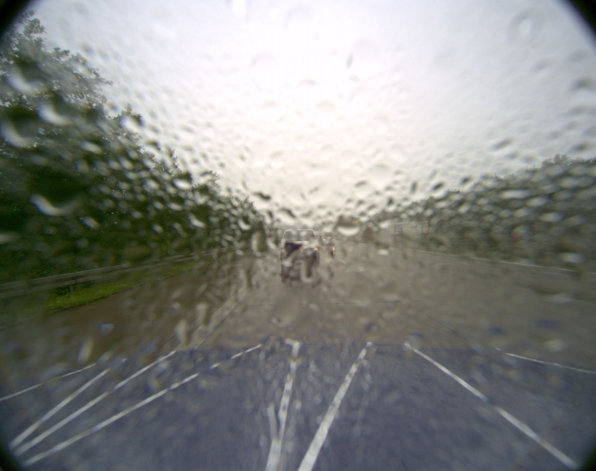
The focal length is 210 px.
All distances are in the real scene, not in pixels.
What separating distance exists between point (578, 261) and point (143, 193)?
869 inches

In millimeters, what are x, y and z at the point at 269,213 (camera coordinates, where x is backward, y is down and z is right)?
(-79412, -9297, -11371)

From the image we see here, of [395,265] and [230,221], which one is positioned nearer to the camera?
[395,265]

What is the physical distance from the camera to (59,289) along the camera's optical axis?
5153 mm

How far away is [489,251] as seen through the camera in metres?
12.8

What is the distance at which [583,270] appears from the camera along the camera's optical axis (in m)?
7.92

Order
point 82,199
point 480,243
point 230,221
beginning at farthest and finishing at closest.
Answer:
point 230,221 → point 480,243 → point 82,199

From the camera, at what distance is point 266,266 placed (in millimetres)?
11763

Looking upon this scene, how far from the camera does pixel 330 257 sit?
1511 centimetres

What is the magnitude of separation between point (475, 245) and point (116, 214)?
71.3 feet

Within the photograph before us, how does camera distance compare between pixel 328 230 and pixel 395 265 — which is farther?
pixel 328 230

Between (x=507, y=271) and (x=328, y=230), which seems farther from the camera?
(x=328, y=230)

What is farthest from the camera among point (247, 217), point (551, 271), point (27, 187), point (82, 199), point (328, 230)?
point (247, 217)

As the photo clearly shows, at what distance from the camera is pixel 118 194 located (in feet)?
36.9

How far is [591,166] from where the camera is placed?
29.6m

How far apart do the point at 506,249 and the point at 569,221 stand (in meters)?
30.8

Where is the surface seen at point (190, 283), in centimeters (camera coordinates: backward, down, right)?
(-783, 171, -405)

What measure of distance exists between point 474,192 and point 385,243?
1441 inches

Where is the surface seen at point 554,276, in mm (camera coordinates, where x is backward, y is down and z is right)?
(-7176, 1307, 8765)

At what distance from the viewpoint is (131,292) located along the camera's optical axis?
6.47 m

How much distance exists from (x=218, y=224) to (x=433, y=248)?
2116 cm

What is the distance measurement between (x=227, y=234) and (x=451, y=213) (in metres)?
52.4

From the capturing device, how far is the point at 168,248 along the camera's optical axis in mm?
14839
